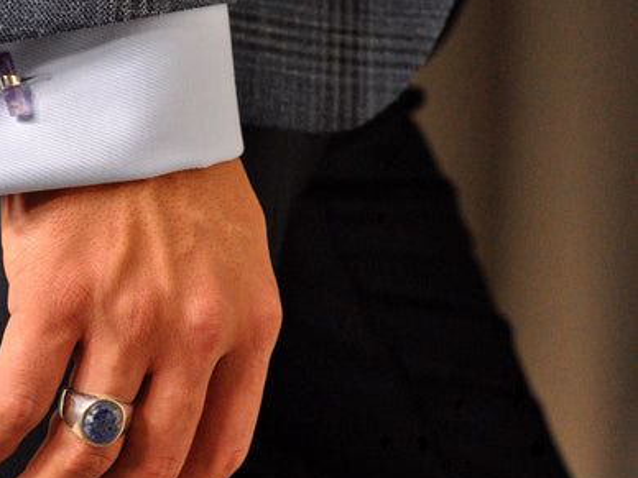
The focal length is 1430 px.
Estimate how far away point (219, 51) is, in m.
0.479
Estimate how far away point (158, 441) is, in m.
0.459
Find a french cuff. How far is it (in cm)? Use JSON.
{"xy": [87, 107], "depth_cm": 45.9}
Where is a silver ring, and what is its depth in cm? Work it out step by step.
Position in the image: (94, 416)
Opposite edges: (60, 404), (125, 427)
Size in the image = sqrt((125 - 60)^2 + (427 - 404)^2) = 69 px
Real size: about 2.2 cm
Distance from the camera = focal length * real size / size in the image = 1430 * 2.2 / 69 = 45.6 cm
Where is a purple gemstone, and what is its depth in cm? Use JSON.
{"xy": [13, 91], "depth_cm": 45.7}
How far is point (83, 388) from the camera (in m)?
0.449
